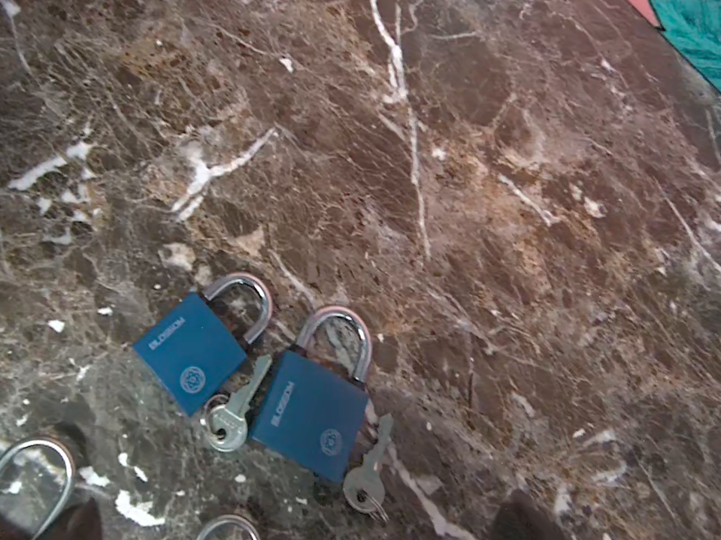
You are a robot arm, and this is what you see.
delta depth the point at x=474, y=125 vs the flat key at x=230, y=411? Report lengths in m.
0.100 m.
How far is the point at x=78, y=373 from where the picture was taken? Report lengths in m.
0.203 m.
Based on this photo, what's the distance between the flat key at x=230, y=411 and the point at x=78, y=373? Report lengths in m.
0.066 m.
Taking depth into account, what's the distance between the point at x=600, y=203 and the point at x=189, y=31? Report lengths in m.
0.270 m.
